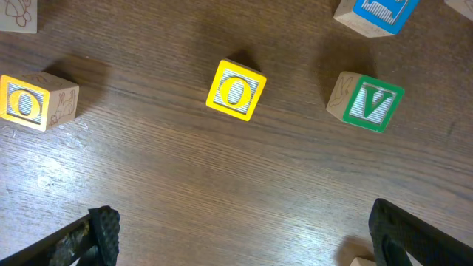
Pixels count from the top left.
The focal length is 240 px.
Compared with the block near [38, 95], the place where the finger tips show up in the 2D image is lower.
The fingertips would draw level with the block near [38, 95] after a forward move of 7.7 centimetres.
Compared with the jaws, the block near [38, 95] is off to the left.
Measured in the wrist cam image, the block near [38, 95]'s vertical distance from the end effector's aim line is 2.7 centimetres up.
